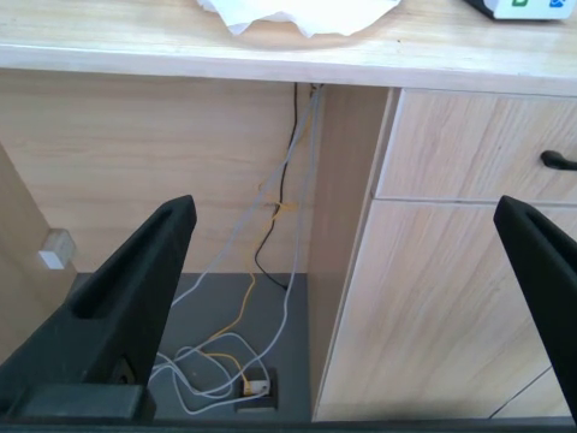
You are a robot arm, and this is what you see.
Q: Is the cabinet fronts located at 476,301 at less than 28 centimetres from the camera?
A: nope
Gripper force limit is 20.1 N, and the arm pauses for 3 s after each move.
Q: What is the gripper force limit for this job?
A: The gripper force limit is 20.1 N.
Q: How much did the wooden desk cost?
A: The photo can't show what the desk cost.
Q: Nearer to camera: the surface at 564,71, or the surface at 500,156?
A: the surface at 564,71
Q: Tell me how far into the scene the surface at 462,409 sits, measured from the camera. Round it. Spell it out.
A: eighty-eight centimetres
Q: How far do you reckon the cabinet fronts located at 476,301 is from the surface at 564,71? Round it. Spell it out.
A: thirty-five centimetres
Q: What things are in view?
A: Wooden desk, drawers, black handle, cables, black gripper fingers, crumpled white sheet
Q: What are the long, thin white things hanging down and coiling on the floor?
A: They are cables.
